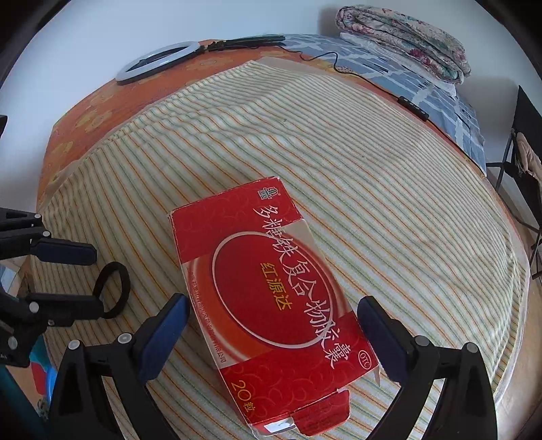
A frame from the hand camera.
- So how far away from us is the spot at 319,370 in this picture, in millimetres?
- 84mm from the camera.
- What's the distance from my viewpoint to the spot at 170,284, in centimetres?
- Maybe 12.0cm.
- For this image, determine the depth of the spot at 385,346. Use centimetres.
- Maybe 7.2cm.
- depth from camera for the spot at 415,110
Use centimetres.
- About 27.2cm from the camera.
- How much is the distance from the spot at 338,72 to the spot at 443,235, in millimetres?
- Just about 378mm.
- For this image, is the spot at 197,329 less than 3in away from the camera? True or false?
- False
